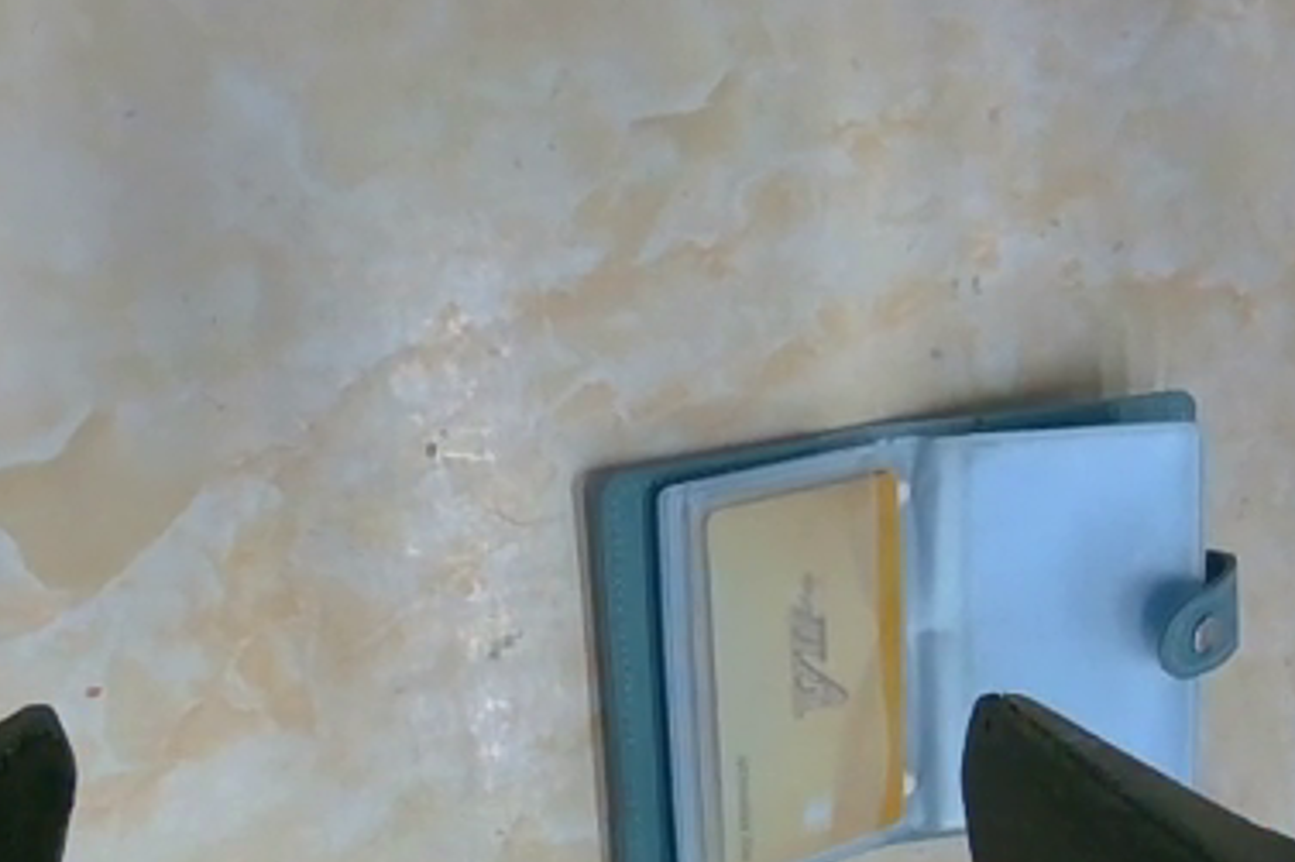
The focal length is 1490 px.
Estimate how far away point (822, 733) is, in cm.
33.7
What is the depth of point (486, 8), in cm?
28.7
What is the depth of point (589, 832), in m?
0.33
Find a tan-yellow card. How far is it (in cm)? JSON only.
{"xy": [798, 551], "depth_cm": 32.6}
